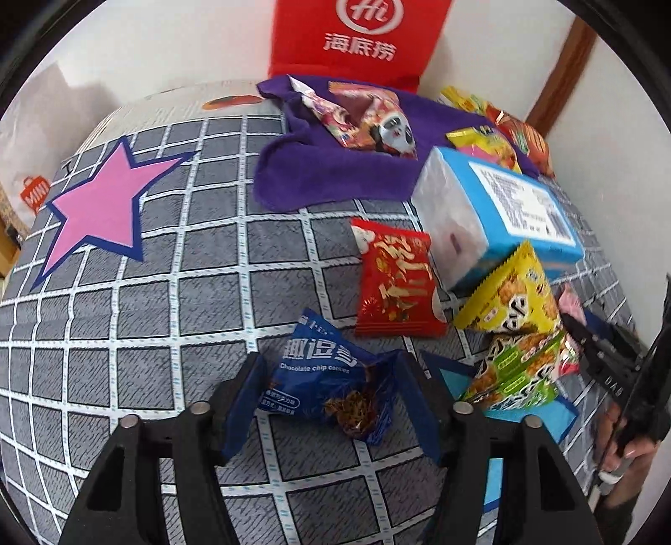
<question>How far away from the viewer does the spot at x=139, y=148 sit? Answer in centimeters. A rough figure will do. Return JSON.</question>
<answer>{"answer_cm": 18}</answer>
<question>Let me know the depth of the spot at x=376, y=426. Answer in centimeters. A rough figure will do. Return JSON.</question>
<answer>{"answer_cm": 10}</answer>
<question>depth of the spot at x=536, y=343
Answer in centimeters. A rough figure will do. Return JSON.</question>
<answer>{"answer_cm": 10}</answer>
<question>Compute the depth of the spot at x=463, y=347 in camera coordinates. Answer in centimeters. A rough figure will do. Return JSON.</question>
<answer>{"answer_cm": 14}</answer>
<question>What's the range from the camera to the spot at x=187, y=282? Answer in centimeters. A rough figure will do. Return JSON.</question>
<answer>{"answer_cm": 13}</answer>
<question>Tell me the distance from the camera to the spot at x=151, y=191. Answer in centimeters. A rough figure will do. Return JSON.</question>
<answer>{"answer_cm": 16}</answer>
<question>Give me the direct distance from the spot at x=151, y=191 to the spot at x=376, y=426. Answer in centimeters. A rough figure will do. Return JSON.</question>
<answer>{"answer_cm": 22}</answer>
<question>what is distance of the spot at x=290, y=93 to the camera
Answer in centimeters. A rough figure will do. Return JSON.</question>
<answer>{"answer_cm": 18}</answer>
